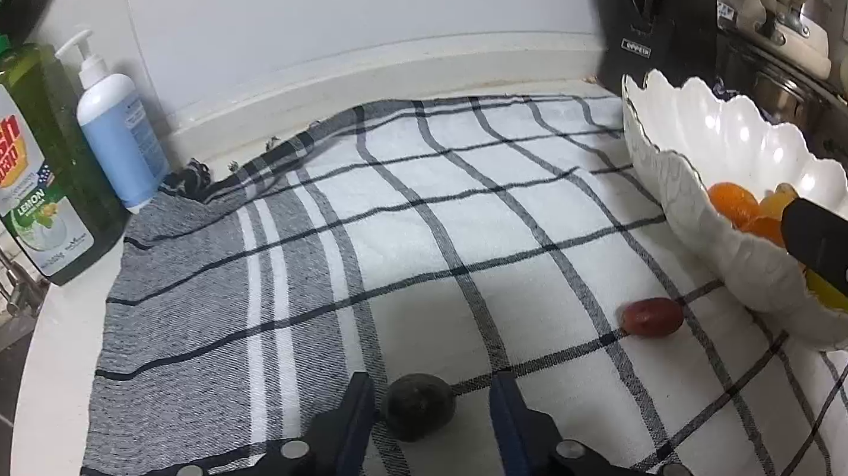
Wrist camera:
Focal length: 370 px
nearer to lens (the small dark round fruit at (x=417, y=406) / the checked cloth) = the small dark round fruit
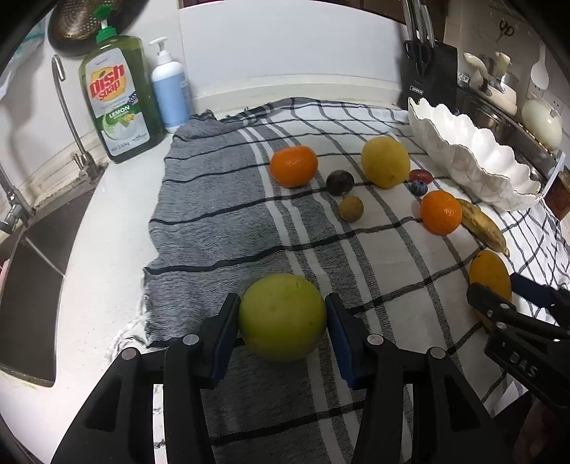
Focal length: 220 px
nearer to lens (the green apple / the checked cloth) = the green apple
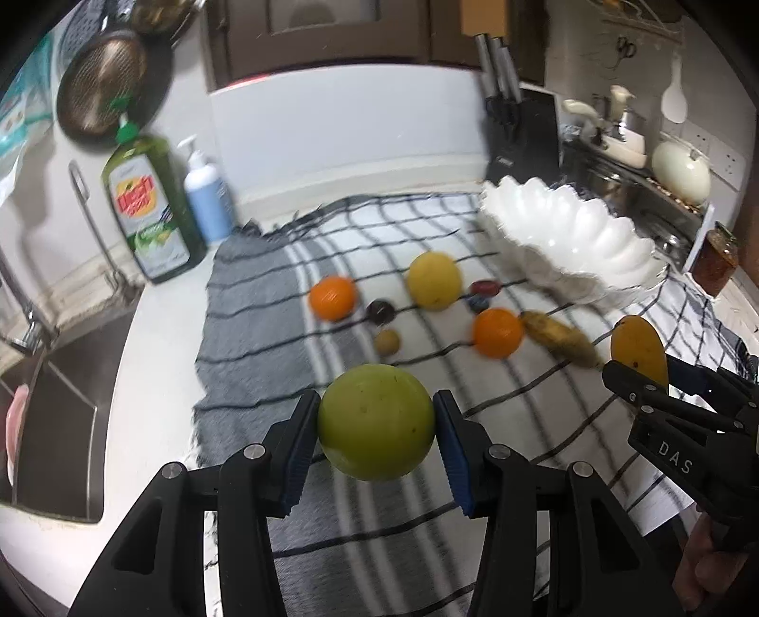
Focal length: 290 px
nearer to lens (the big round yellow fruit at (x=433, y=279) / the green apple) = the green apple
